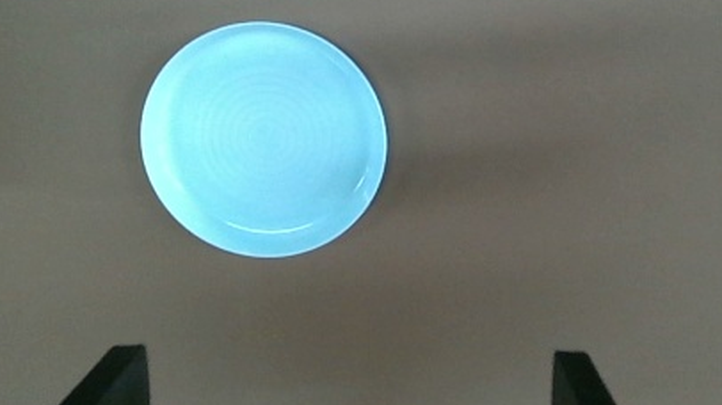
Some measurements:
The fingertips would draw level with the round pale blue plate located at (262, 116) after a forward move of 0.373m.
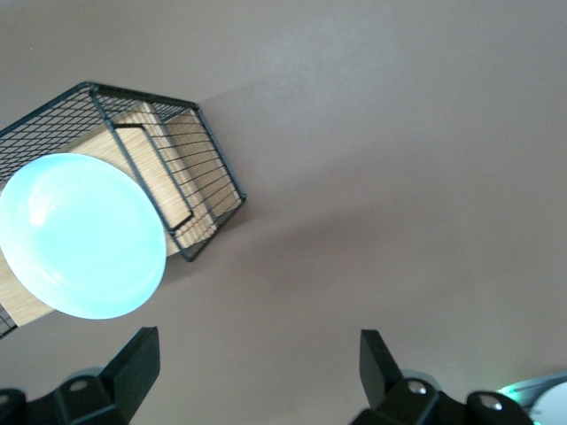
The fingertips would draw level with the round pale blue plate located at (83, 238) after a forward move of 0.212m.
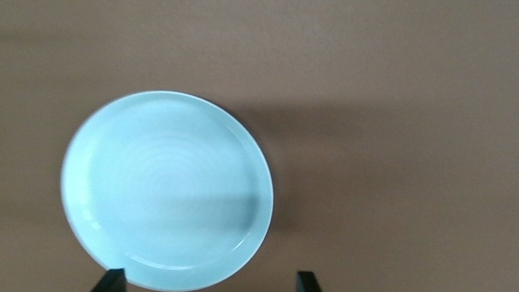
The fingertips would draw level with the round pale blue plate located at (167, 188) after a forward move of 0.158m.
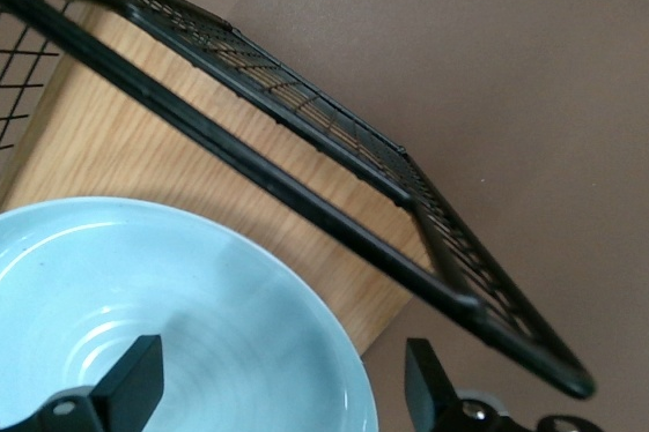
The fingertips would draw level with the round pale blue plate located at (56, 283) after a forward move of 0.007m.
